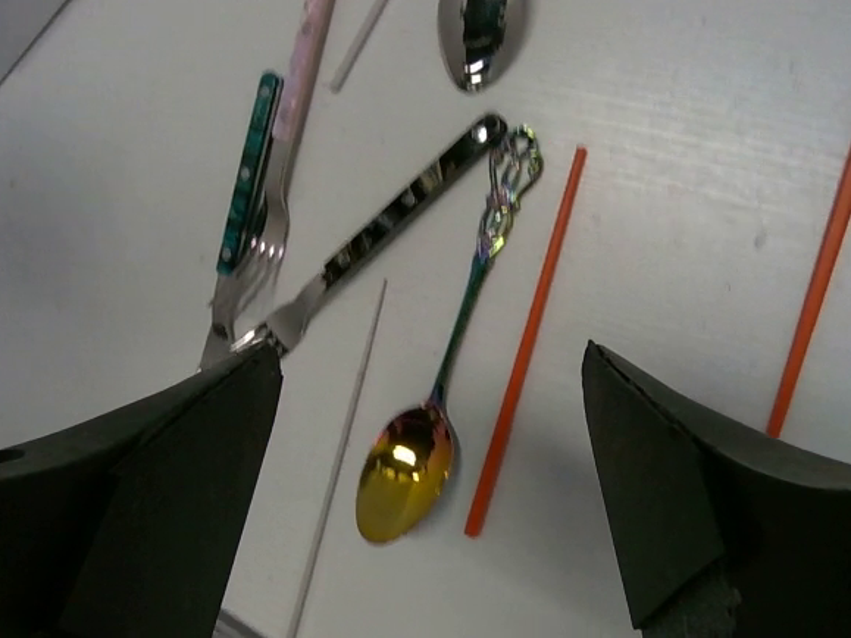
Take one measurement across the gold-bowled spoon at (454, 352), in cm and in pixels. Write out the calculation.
Physical size ≈ 19.5 cm
Opposite edges: (377, 543), (537, 150)
Size in pixels = √((537 - 377)² + (543 - 150)²) = 424 px
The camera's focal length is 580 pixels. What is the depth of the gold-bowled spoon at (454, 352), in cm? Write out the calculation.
Depth = focal length × physical size / size in pixels = 580 × 19.5 / 424 = 26.7 cm
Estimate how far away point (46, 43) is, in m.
0.401
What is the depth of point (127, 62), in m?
0.367
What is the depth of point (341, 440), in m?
0.305
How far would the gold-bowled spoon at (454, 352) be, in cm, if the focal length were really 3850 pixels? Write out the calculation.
Depth = focal length × physical size / size in pixels = 3850 × 19.5 / 424 = 177.1 cm
